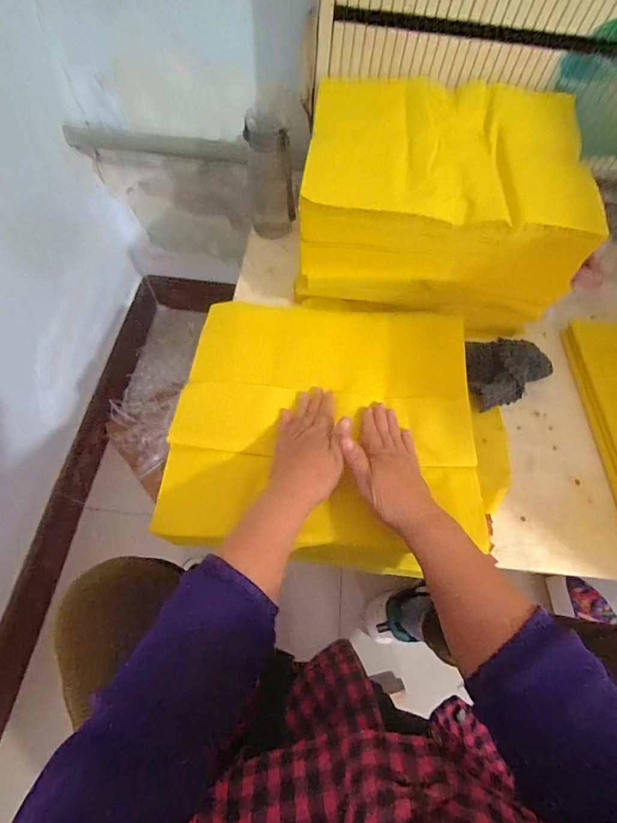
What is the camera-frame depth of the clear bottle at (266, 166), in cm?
61.4
